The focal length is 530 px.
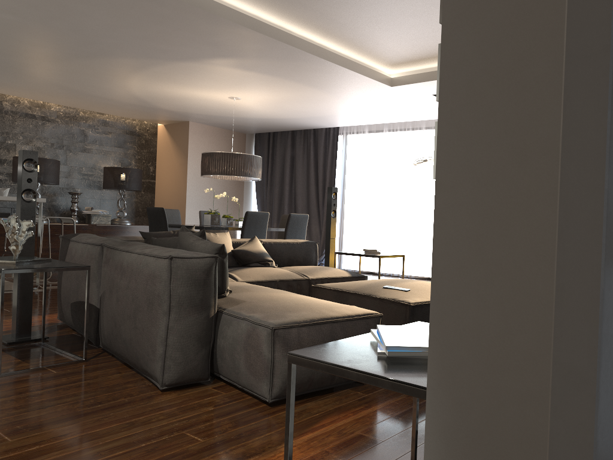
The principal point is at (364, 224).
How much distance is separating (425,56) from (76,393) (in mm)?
4529

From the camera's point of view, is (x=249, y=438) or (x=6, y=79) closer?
(x=249, y=438)

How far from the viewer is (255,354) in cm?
251

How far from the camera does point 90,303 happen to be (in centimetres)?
344

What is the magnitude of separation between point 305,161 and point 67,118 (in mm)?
3900

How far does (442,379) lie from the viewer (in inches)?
30.1

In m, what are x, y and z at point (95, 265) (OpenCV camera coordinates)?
(-1.75, 0.27, 3.42)

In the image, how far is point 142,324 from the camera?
272 centimetres

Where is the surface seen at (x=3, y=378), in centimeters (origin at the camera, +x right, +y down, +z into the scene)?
(-187, 79, 272)

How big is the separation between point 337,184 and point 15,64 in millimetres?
5124

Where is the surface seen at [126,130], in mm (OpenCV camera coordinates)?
(-4128, -1629, 9144)

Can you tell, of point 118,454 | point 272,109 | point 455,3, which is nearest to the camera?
point 455,3

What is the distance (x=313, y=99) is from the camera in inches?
277

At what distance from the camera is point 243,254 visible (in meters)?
4.64

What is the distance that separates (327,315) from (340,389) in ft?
1.33

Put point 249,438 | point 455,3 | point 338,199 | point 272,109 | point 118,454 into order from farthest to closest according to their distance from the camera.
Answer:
point 338,199 > point 272,109 > point 249,438 > point 118,454 > point 455,3

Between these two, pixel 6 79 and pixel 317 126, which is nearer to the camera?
pixel 6 79

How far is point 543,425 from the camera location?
0.64 m

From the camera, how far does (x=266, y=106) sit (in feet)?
24.9

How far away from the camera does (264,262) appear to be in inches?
185

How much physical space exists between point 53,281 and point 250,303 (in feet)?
15.9

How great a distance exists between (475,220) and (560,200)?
386 mm

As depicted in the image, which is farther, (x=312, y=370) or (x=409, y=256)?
(x=409, y=256)
